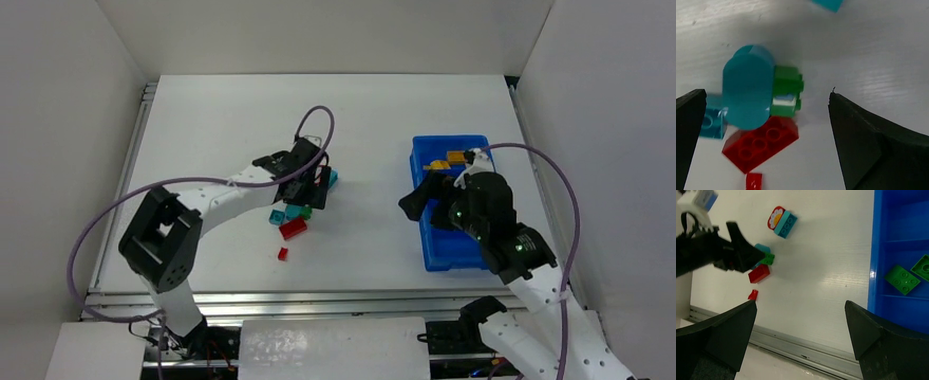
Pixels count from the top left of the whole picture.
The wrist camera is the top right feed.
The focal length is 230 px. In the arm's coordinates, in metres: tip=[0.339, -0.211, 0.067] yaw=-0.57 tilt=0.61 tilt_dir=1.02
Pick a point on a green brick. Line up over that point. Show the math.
Green brick: pixel (788, 92)
Where the gripper would land: (767, 86)
Gap right in the image: about 0.016 m
Gap up in the image: about -0.004 m
Image right, in the arm's axes = (cos(yaw), sin(yaw)) = (cos(-0.57), sin(-0.57)) = (0.842, -0.540)
Image up, in the arm's axes = (-sin(yaw), cos(yaw)) = (0.540, 0.842)
Move = gap right * image right + gap up * image up = 0.016 * (0.842, -0.540) + (-0.004) * (0.540, 0.842) = (0.011, -0.012) m
New position = tip + move = (0.339, -0.211) + (0.011, -0.012) = (0.350, -0.223) m
Length of the move = sqrt(0.011^2 + (-0.012)^2) = 0.016 m
Lined up before the move (within 0.02 m)? 0.016 < 0.02, so yes
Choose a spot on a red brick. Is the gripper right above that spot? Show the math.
Red brick: pixel (761, 143)
Where the gripper would land: (767, 86)
Gap right in the image: about -0.005 m
Gap up in the image: about -0.058 m
Image right, in the arm's axes = (cos(yaw), sin(yaw)) = (cos(-0.57), sin(-0.57)) = (0.842, -0.540)
Image up, in the arm's axes = (-sin(yaw), cos(yaw)) = (0.540, 0.842)
Move = gap right * image right + gap up * image up = -0.005 * (0.842, -0.540) + (-0.058) * (0.540, 0.842) = (-0.036, -0.046) m
New position = tip + move = (0.339, -0.211) + (-0.036, -0.046) = (0.303, -0.257) m
Length of the move = sqrt((-0.036)^2 + (-0.046)^2) = 0.058 m
Lined up (within 0.02 m)? 0.058 >= 0.02, so no
